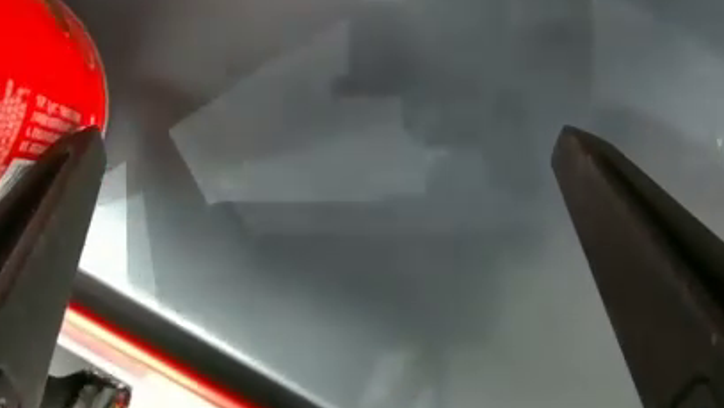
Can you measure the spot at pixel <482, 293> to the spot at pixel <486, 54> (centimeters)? Close to 6.4cm.
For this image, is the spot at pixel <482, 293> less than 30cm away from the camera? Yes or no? yes
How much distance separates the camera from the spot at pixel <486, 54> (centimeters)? Looks like 16.4cm.
